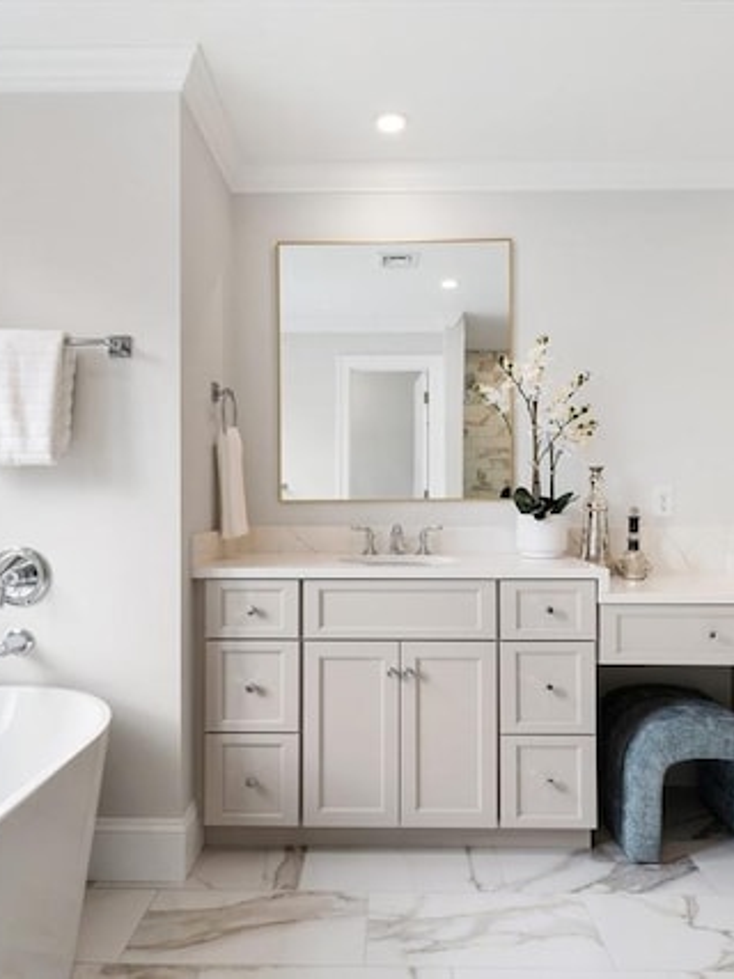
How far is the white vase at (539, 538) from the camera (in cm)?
263.1
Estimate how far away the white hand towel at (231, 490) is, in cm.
250.6
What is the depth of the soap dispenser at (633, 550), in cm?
266.2
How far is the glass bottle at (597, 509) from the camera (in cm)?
268.9
